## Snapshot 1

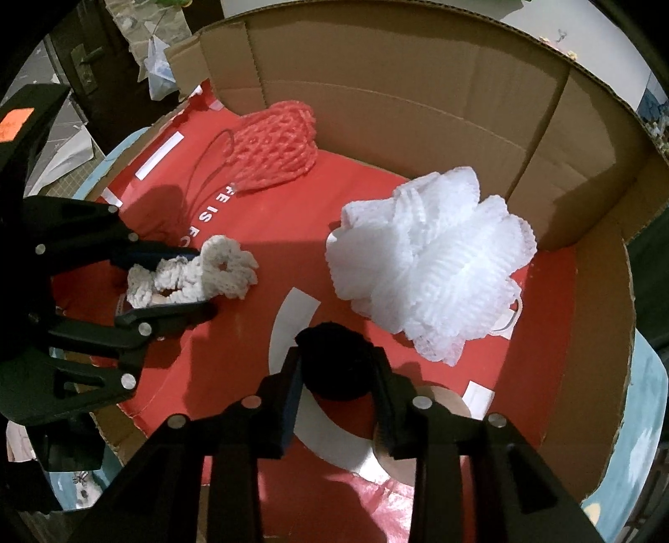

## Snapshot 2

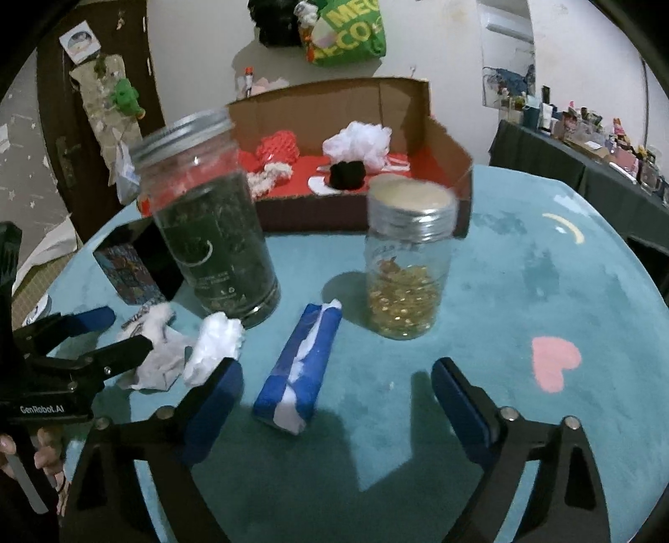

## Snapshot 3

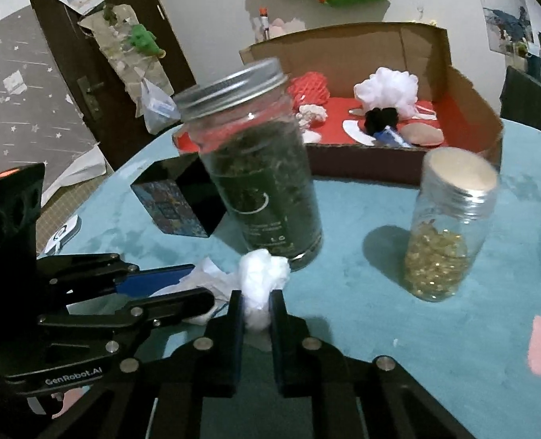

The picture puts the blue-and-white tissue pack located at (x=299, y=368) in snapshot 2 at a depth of 4.6 inches.
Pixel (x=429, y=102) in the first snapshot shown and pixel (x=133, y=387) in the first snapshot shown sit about 8.5 inches from each other.
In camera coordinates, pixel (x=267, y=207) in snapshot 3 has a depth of 4.9 inches.
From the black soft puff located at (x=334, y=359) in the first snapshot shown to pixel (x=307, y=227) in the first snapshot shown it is 3.7 inches.
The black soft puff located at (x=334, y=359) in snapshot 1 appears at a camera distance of 4.4 inches.
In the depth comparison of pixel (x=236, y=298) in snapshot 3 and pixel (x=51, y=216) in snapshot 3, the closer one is pixel (x=236, y=298) in snapshot 3.
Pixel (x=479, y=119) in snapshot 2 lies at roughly 33.5 inches from the camera.
